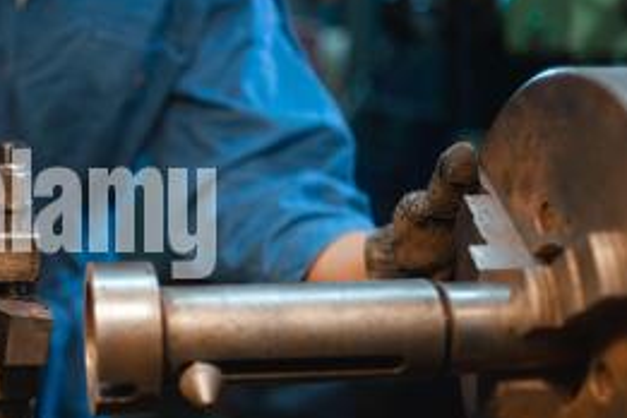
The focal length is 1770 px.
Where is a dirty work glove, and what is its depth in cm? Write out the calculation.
Position in the image: (426, 222)
Opposite edges: (387, 277), (474, 150)
Span in pixels = √((474 - 387)² + (277 - 150)²) = 154 px
True span ≈ 9.5 cm
Distance = focal length × true span / span in pixels = 1770 × 9.5 / 154 = 109.2 cm
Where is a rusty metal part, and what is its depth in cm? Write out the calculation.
Position in the image: (299, 332)
Opposite edges: (87, 337), (568, 342)
Span in pixels = √((568 - 87)² + (342 - 337)²) = 481 px
True span ≈ 24.6 cm
Distance = focal length × true span / span in pixels = 1770 × 24.6 / 481 = 90.5 cm
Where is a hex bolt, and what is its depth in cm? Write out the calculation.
Position in the image: (13, 174)
Opposite edges: (6, 142), (20, 212)
Span in pixels = √((20 - 6)² + (212 - 142)²) = 71 px
True span ≈ 4.3 cm
Distance = focal length × true span / span in pixels = 1770 × 4.3 / 71 = 107.2 cm
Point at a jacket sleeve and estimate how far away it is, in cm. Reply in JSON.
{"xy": [263, 130], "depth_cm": 147.6}
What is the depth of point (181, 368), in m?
0.91
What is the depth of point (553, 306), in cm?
91.5
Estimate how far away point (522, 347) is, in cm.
92.0
